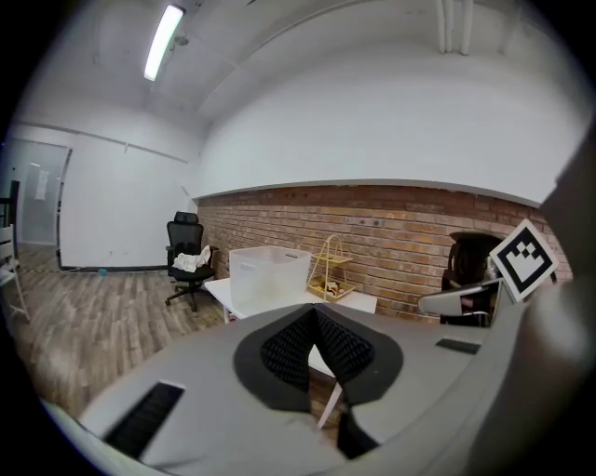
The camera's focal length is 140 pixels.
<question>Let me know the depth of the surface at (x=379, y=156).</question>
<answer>65.7 cm or so.</answer>
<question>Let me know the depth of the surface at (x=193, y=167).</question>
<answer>205.7 cm or so.</answer>
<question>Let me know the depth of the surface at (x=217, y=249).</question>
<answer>161.6 cm or so.</answer>
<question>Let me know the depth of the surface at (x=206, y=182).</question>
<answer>176.4 cm or so.</answer>
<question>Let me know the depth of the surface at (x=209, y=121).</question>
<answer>197.7 cm or so.</answer>
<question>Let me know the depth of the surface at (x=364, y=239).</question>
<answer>81.0 cm or so.</answer>
